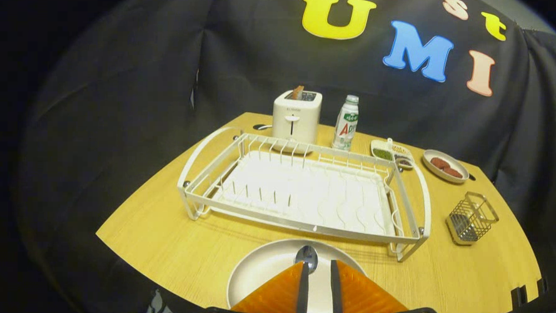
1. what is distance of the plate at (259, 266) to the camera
about 9.5 in
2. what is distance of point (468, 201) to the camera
about 10.3 in
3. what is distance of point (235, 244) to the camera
about 11.5 in
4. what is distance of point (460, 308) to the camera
about 4.9 in
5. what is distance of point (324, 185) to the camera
about 17.2 in
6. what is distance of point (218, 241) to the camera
about 11.6 in
